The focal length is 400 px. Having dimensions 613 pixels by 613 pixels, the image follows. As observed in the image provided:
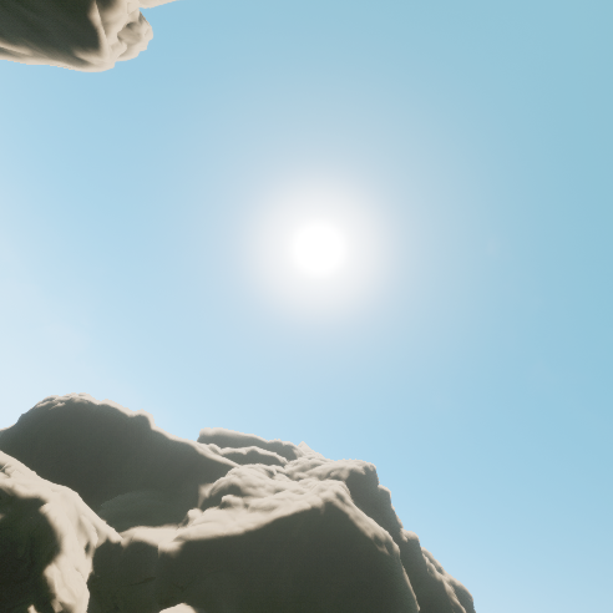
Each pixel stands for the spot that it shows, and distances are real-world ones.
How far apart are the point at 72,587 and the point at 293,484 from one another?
2673 centimetres

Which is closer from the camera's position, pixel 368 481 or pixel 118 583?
pixel 118 583

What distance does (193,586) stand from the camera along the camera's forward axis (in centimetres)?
2887

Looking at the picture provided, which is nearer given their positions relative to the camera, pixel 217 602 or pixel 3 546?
pixel 3 546

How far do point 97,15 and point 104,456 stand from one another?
43.2 metres

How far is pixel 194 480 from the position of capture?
4589cm

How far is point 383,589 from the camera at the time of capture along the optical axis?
35117 mm

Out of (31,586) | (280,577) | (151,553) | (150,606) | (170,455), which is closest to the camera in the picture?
(31,586)

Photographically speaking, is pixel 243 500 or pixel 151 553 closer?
pixel 151 553

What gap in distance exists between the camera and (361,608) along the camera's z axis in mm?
33140

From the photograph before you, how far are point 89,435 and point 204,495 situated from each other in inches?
654

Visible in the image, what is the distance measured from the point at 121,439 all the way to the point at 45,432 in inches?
320

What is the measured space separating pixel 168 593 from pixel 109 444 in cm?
2402

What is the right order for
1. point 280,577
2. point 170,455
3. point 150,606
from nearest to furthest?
point 150,606 < point 280,577 < point 170,455

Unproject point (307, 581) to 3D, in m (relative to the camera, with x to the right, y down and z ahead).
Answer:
(0.07, 22.24, 33.20)

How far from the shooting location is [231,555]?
32.5 metres

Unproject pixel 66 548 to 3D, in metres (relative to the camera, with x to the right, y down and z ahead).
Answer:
(-13.80, 13.91, 23.62)

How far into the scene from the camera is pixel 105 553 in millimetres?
30663

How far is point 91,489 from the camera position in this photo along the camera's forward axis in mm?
44062

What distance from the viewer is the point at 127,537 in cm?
3217

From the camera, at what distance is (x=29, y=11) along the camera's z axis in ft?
69.1

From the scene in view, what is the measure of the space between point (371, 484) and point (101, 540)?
3594 cm

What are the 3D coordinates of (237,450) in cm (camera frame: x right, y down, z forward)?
(-910, 1890, 5347)
